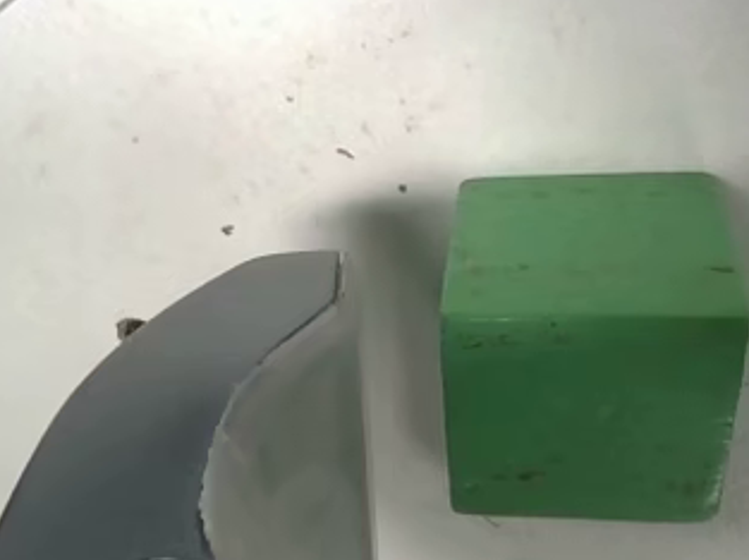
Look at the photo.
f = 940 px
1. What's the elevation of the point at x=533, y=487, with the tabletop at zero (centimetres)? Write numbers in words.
four centimetres
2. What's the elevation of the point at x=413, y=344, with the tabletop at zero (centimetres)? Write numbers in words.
zero centimetres
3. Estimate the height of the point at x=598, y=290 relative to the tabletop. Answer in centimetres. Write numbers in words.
four centimetres
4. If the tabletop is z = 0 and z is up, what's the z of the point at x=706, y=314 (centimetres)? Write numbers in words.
four centimetres
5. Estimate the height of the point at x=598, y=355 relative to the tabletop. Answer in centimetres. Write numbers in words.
four centimetres
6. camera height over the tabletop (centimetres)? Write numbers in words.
fourteen centimetres
